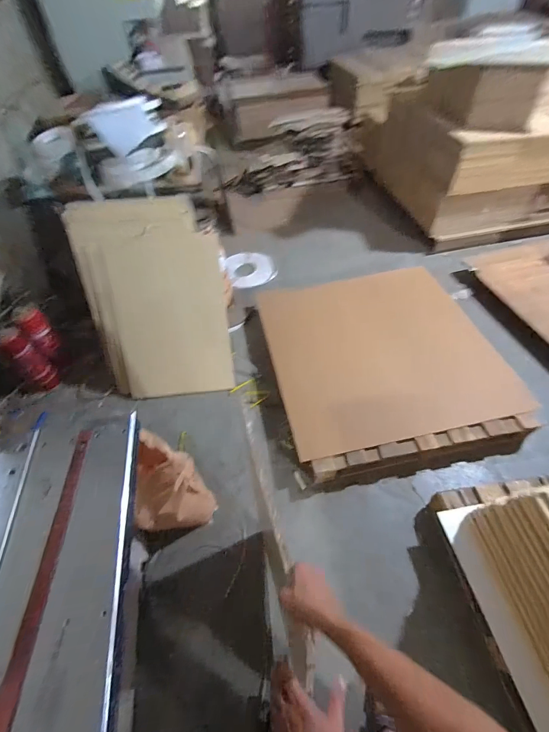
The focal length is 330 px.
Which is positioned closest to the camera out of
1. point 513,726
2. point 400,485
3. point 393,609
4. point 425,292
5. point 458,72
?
point 513,726

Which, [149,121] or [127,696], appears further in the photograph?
[149,121]

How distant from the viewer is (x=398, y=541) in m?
1.319

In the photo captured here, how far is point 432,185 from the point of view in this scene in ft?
7.165

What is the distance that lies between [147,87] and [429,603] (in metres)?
2.999

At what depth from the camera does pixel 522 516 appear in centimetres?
95.3

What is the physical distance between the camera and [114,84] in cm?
198.0

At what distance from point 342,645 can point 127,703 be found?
104.5 centimetres

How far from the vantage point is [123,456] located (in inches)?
29.08

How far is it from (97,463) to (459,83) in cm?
272.4

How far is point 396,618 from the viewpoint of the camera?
1205 mm

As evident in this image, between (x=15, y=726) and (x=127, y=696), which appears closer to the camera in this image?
(x=15, y=726)

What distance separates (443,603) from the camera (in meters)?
1.169

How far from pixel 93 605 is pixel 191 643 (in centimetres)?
80.1

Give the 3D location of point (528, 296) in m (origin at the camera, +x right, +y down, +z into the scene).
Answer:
(1.399, -0.383, 1.822)

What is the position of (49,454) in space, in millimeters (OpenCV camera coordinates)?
(-518, 205, 764)

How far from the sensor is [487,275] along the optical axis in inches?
81.10

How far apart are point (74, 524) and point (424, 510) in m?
1.258

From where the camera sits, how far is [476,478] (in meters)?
1.411

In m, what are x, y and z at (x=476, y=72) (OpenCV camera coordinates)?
(1.156, -1.681, 1.894)

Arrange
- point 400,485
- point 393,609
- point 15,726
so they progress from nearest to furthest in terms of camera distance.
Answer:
1. point 15,726
2. point 393,609
3. point 400,485

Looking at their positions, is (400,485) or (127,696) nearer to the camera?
(127,696)

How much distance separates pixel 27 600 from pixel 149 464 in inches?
17.74
